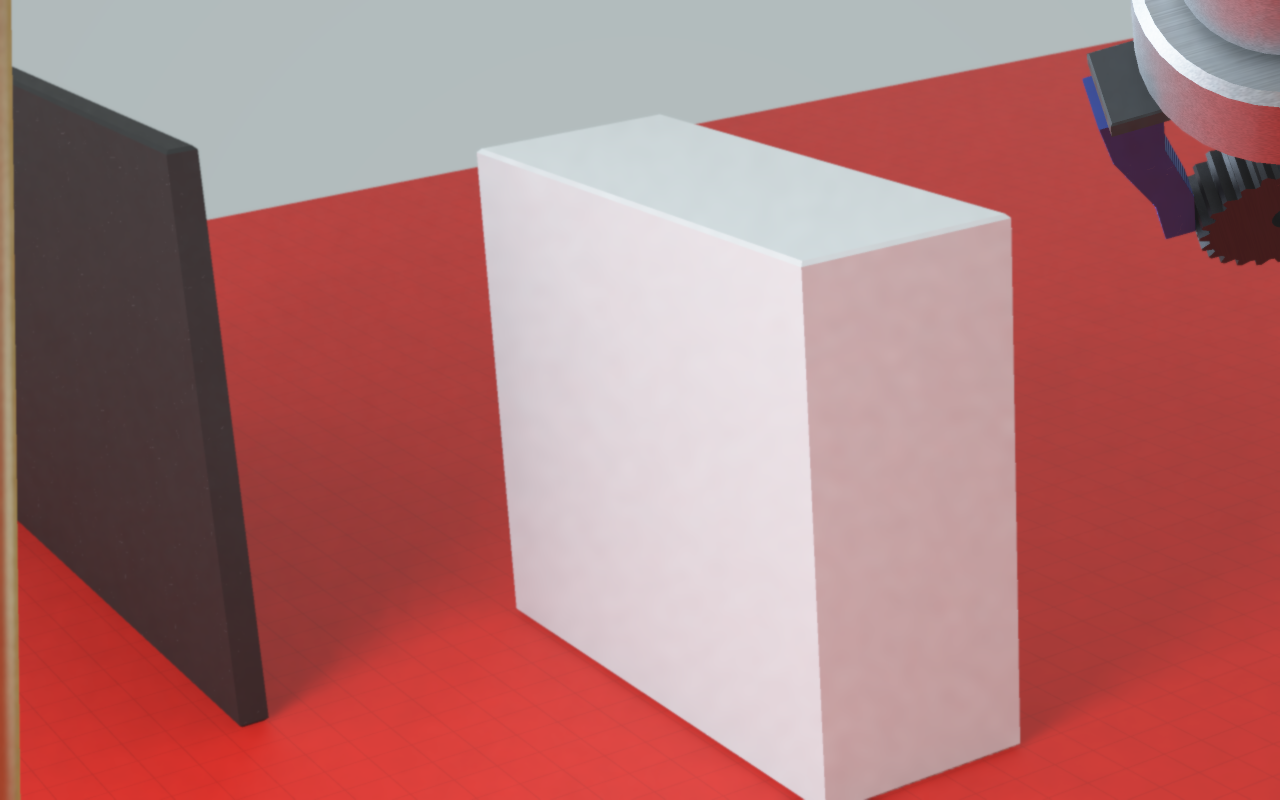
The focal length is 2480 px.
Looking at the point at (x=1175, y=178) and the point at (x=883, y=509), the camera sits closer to the point at (x=1175, y=178).
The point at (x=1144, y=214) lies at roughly 432 cm from the camera.
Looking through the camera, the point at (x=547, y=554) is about 275 cm away.
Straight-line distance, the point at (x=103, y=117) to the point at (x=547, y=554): 67 cm.
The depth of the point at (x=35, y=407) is 303 cm.
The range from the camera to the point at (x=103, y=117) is 258 cm.
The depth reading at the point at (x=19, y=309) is 300 cm.
